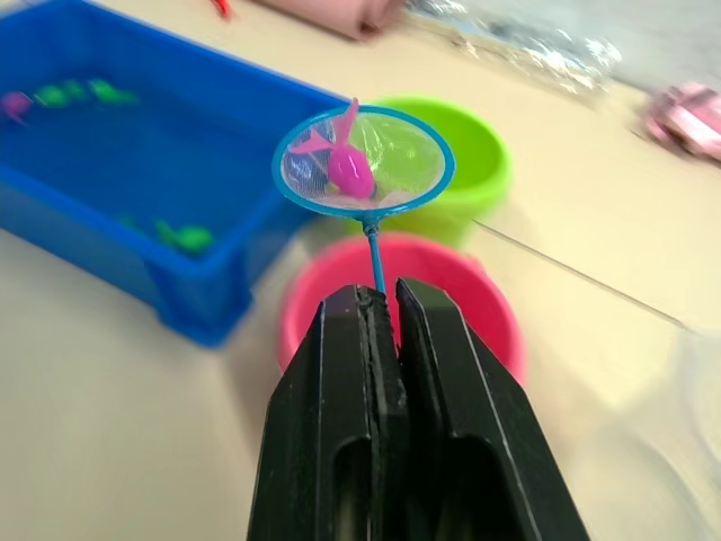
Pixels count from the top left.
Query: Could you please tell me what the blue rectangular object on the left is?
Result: It is a blue plastic tub with a few small colourful toys in it.
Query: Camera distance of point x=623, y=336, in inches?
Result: 12.7 inches
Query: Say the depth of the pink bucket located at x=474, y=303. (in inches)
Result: 9.9 inches
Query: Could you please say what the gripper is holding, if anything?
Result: The handle of a small blue net
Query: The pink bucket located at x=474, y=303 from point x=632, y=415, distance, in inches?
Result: 5.4 inches
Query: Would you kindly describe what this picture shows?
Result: A black gripper holds a small net with a toy in it above a pale tabletop, with a tub and two brightly coloured buckets nearby.
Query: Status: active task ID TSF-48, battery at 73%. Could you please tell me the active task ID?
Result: The active task ID is TSF-48.
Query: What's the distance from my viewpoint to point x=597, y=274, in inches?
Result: 14.2 inches
